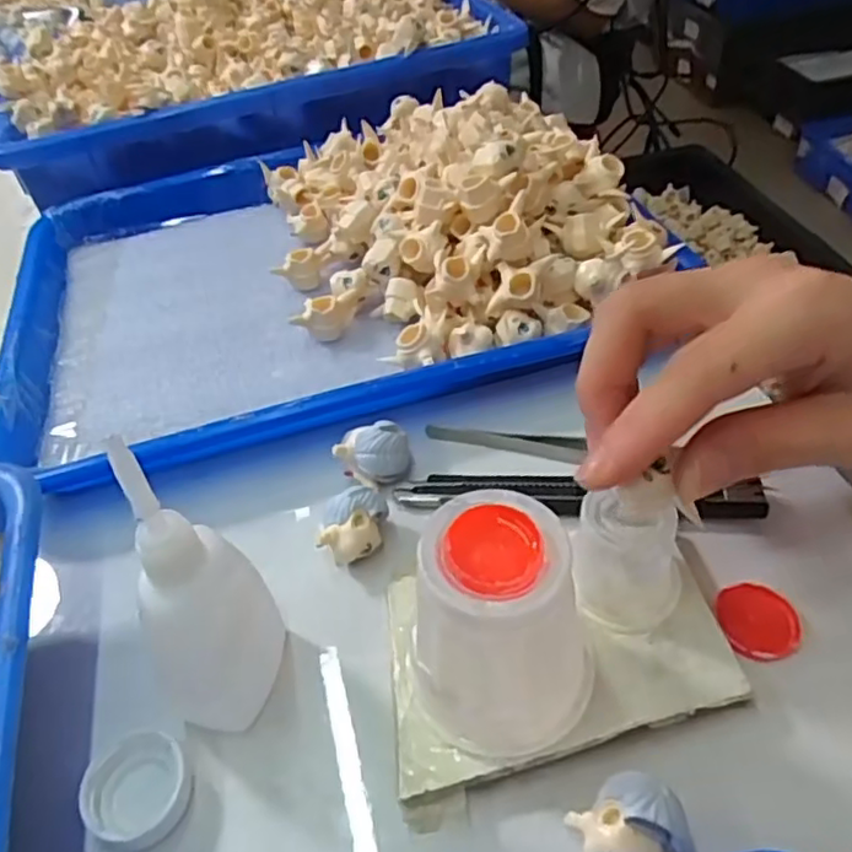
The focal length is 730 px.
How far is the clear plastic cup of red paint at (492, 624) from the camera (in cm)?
20.8
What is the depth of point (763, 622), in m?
0.235
